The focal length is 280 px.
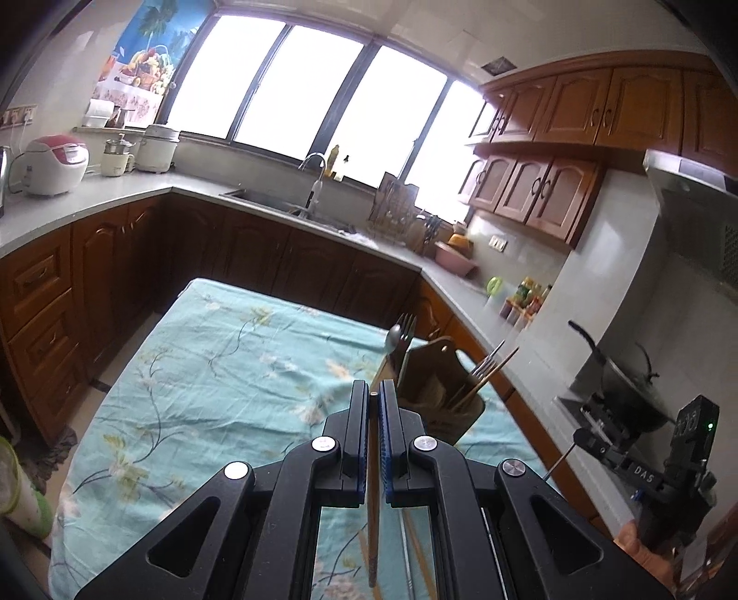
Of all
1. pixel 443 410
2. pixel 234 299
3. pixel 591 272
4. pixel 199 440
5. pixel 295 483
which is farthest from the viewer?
pixel 591 272

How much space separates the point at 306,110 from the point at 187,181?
3.037ft

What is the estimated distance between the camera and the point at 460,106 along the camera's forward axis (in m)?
1.640

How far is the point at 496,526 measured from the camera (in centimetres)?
5.8

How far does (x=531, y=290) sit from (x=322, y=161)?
154.3 cm

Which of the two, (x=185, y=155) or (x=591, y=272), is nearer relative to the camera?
(x=591, y=272)

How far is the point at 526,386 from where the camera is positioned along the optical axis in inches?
29.53

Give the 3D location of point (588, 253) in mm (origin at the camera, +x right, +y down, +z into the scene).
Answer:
(934, -271, 955)

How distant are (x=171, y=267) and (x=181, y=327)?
118.7 centimetres

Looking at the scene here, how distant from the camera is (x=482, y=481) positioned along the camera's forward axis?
6.7cm

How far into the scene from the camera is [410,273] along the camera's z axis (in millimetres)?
1564

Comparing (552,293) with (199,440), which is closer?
(199,440)

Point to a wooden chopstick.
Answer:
(372, 522)

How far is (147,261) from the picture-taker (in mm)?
1151

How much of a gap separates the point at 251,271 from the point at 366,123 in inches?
49.43

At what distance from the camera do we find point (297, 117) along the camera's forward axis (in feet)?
5.184

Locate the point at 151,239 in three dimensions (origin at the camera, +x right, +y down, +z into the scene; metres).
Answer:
(-1.137, -0.396, 1.116)

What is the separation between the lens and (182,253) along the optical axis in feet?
4.190
